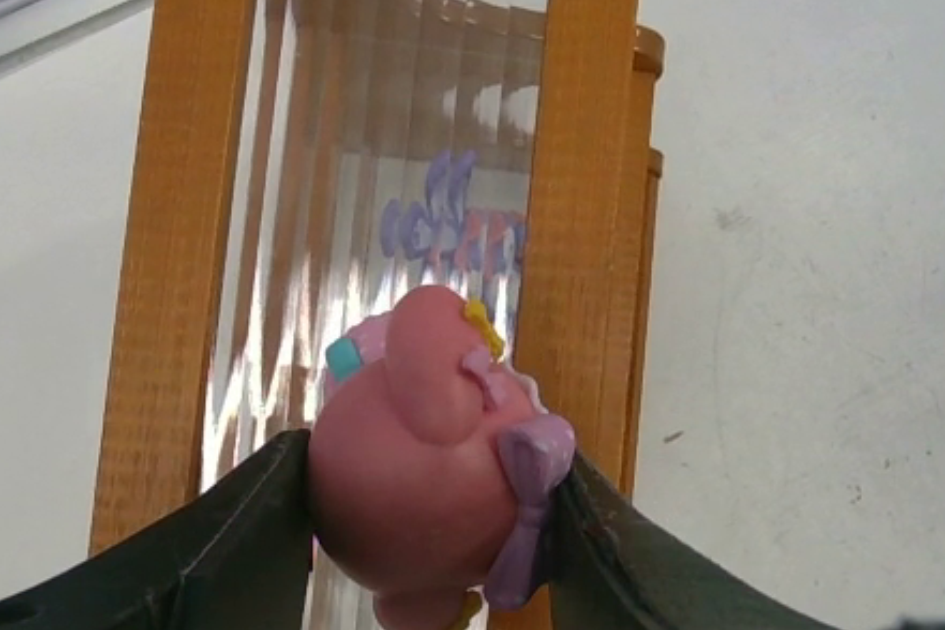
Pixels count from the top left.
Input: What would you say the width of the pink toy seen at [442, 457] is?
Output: 43mm
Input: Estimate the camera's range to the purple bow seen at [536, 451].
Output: 126mm
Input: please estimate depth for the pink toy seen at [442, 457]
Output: 127mm
